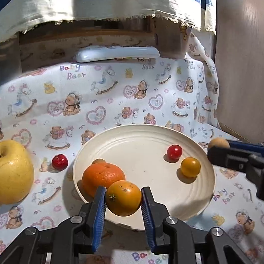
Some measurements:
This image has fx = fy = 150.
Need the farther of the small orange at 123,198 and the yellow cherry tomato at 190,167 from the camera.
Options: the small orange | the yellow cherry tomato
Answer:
the yellow cherry tomato
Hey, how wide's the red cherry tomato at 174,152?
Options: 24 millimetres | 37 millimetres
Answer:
24 millimetres
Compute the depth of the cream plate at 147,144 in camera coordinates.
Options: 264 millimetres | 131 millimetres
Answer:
264 millimetres
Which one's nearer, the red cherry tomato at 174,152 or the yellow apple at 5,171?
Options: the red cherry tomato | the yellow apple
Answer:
the yellow apple
